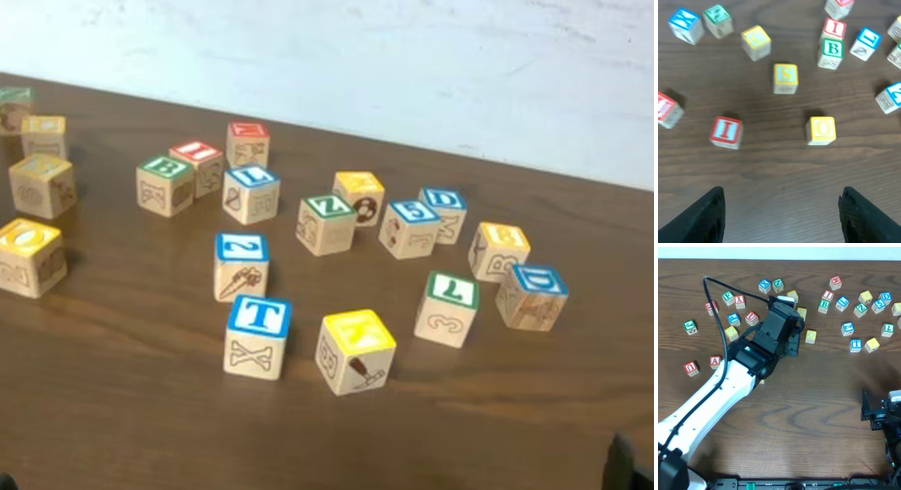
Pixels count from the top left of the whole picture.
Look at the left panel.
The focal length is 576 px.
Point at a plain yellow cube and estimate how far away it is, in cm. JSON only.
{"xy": [356, 347], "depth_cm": 28.2}
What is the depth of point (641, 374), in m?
0.34
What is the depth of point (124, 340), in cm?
30.5
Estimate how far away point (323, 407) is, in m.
0.29
